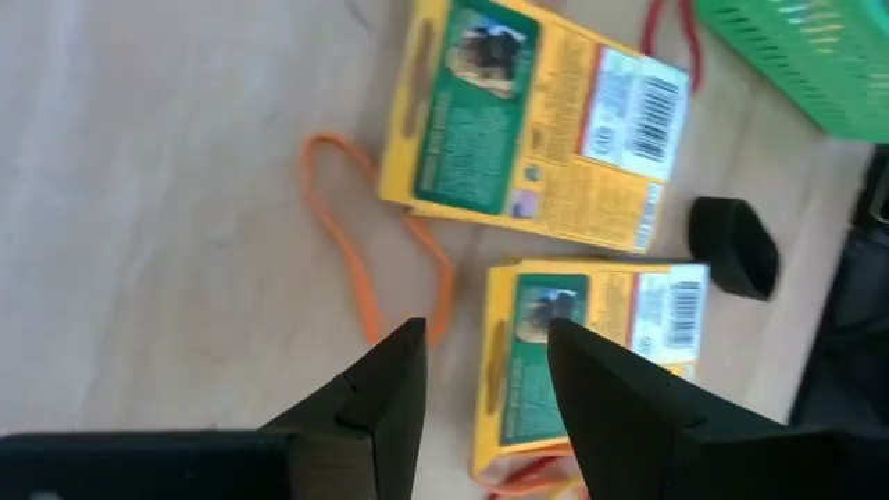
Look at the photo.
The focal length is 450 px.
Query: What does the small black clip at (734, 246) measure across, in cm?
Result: roughly 3.6 cm
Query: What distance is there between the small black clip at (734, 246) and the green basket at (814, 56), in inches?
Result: Estimated: 3.0 in.
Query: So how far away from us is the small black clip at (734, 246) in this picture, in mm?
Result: The camera is 191 mm from the small black clip at (734, 246).
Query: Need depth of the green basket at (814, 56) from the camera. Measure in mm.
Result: I'd estimate 167 mm.
